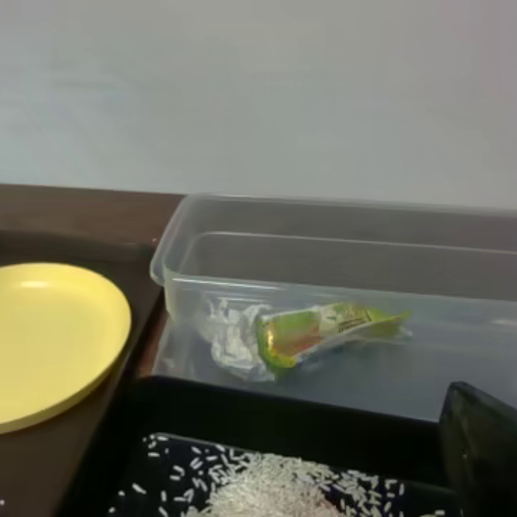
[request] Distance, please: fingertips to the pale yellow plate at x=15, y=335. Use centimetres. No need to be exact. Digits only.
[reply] 31
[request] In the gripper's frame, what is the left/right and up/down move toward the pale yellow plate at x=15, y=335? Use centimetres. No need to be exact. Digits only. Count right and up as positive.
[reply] -15, -14
